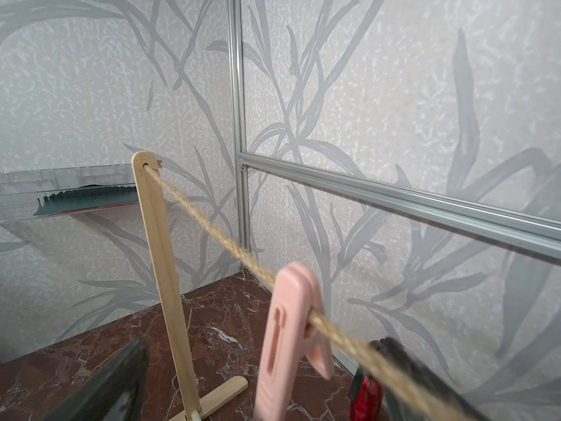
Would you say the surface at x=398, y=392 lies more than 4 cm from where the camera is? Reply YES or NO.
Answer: YES.
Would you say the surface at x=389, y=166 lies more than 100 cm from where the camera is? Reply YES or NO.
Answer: NO.
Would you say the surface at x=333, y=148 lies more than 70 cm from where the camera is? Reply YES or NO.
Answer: NO.
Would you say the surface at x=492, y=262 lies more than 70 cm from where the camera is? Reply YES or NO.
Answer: NO.
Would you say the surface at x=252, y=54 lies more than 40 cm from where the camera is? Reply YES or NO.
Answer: YES.
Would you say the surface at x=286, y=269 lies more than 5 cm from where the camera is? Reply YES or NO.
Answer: YES.
